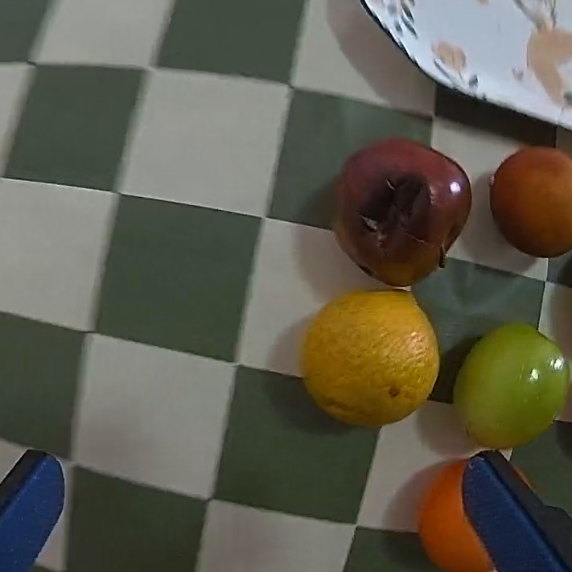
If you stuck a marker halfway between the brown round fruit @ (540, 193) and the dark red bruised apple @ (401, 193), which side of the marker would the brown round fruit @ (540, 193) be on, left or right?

Right

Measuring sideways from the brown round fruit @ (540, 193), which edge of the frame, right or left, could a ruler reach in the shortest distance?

Right

